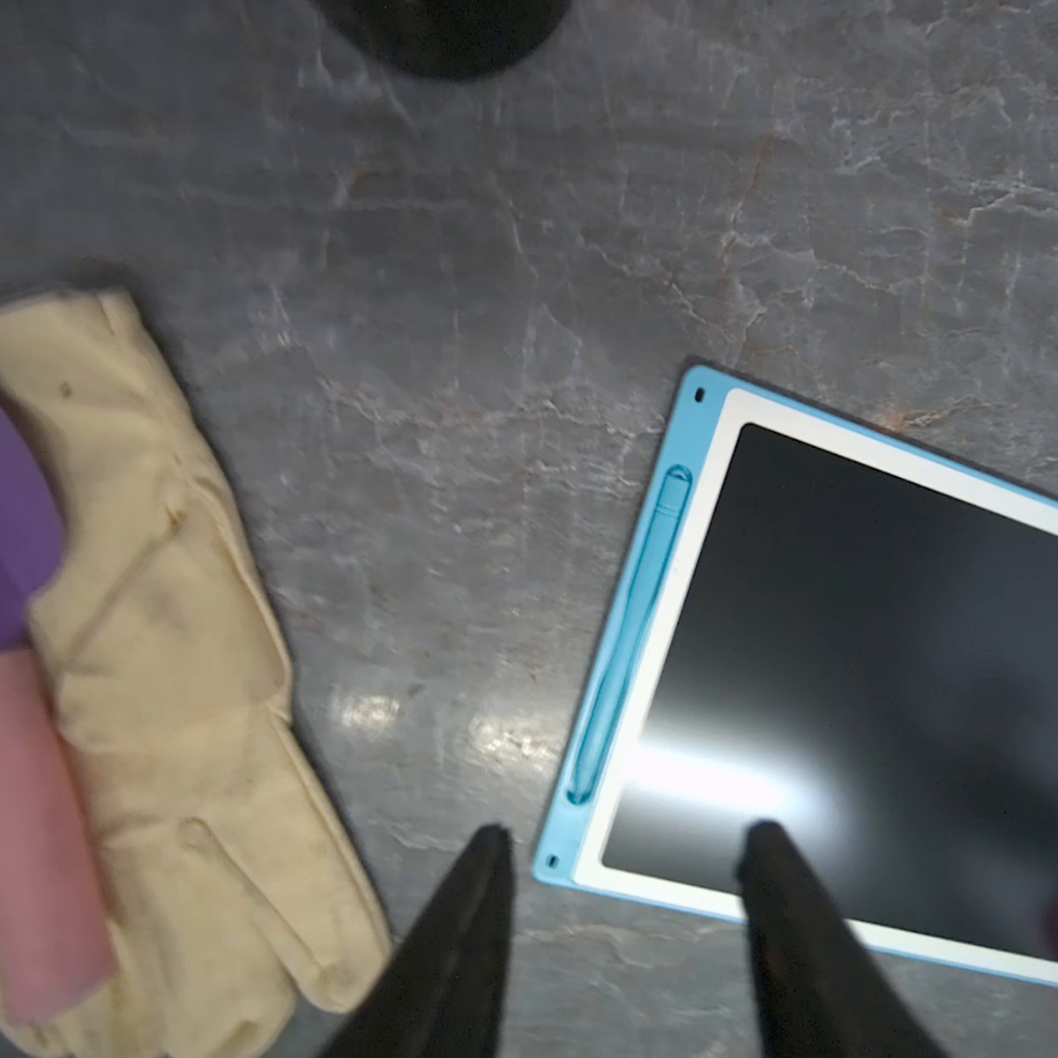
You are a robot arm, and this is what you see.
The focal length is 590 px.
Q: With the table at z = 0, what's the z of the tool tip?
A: The tips are 123 mm up.
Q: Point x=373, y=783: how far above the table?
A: Its height is 0 mm.
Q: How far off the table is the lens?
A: It's 208 mm up.
